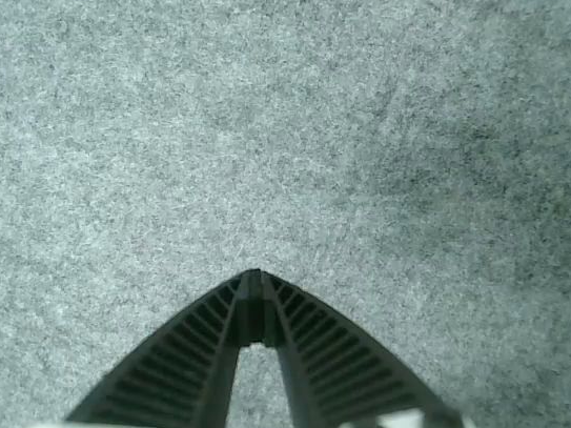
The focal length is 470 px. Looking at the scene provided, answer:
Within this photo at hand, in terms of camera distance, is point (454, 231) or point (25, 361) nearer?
point (454, 231)

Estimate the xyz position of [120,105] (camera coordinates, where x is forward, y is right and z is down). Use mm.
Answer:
(215, -75, -49)

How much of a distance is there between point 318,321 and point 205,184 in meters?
0.121

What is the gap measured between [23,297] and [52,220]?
1.60 inches

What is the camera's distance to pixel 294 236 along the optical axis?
216mm

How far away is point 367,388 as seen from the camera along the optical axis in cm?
8.7

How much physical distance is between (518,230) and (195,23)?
0.168m

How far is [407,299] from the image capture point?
214mm

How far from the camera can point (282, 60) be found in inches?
8.13

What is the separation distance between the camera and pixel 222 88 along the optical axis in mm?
210

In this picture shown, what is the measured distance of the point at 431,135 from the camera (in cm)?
20.5

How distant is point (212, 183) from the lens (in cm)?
21.6

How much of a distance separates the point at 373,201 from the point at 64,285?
15.1 cm

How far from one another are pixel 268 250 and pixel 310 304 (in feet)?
0.334

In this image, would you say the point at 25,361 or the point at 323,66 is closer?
the point at 323,66

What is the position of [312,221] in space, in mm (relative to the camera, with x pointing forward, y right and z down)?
(214, 12, 3)

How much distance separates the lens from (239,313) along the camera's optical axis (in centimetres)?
11.7

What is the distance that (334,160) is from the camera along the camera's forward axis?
21.0 centimetres

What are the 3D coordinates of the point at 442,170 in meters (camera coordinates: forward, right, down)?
(0.206, 0.068, -0.019)

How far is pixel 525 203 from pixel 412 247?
0.052m

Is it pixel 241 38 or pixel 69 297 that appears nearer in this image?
pixel 241 38
